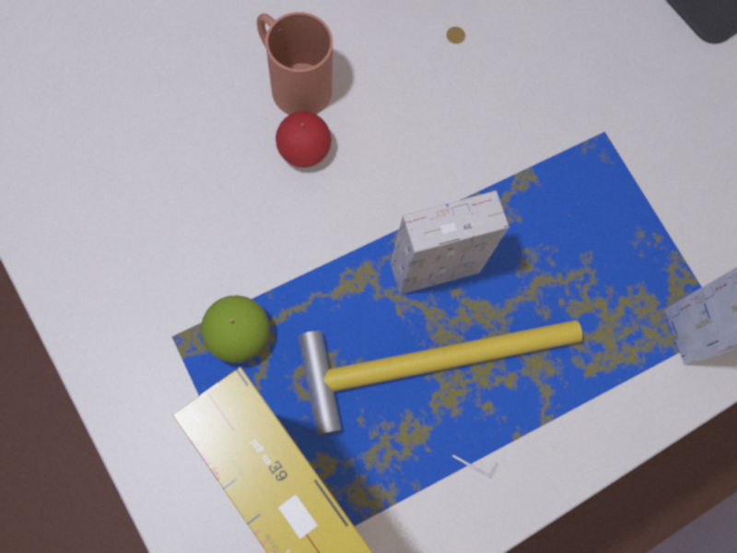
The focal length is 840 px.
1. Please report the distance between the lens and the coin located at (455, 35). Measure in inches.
41.5 inches
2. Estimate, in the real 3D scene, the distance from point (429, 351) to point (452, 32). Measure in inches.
16.2 inches
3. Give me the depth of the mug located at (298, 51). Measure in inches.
39.5 inches
